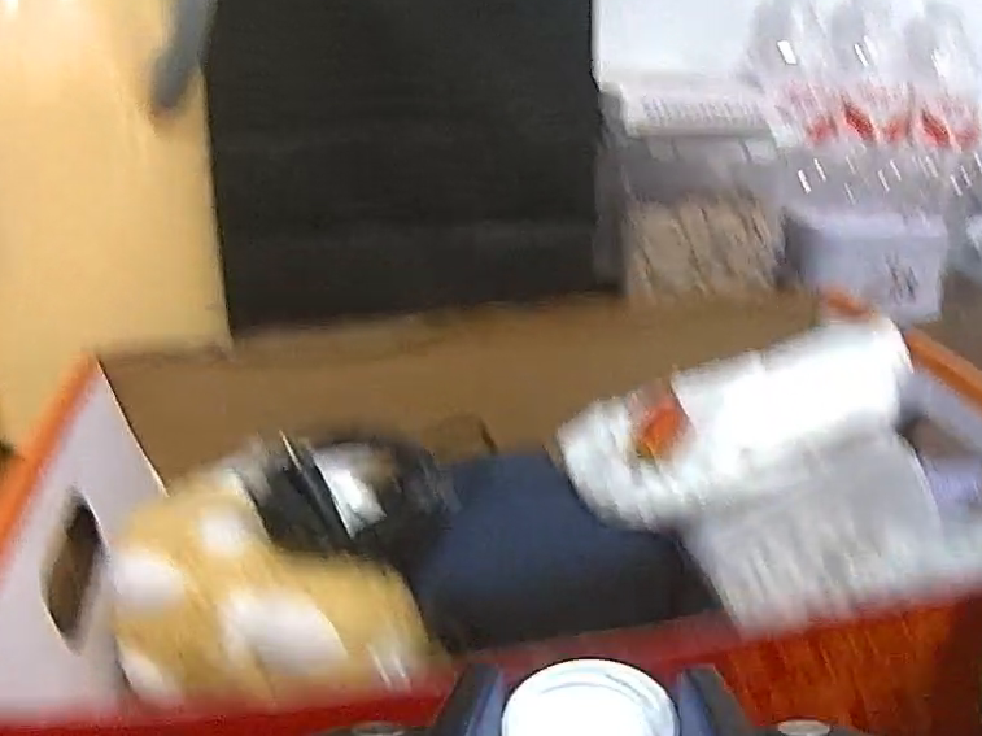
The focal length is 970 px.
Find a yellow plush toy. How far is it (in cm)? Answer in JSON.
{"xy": [262, 597], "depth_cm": 24.7}
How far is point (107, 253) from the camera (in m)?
0.402
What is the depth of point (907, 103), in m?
0.662
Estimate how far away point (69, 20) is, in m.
0.357
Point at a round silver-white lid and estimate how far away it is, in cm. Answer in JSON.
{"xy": [586, 727], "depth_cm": 13.6}
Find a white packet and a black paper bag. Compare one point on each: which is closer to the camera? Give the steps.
White packet: at (767, 429), depth ≈ 24.9 cm
Black paper bag: at (405, 65), depth ≈ 53.0 cm
Compare the depths: 24.9 < 53.0
Answer: white packet
